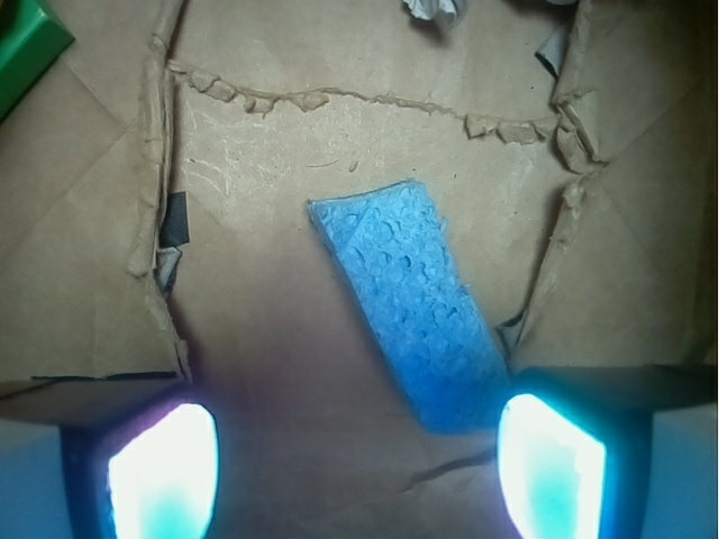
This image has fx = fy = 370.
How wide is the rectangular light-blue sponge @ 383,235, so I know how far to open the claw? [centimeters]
Looks like 2.3 cm.

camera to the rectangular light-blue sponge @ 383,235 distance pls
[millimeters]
Approximately 85 mm.

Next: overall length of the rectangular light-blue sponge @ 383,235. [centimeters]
About 6.4 cm.

